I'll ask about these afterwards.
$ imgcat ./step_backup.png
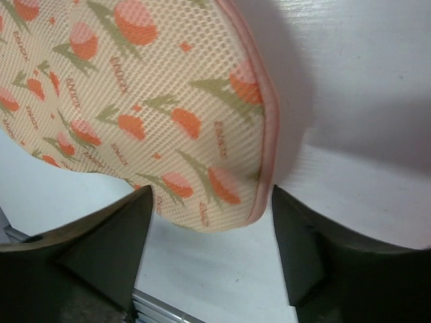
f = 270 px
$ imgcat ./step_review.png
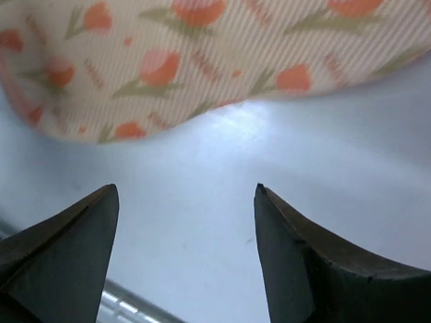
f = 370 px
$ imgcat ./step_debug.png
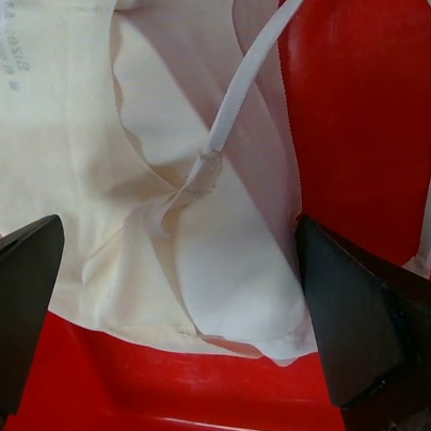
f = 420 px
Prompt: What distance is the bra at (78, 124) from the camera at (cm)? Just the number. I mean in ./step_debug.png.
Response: 12.1

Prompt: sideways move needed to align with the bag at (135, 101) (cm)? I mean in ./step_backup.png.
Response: 4.9 left

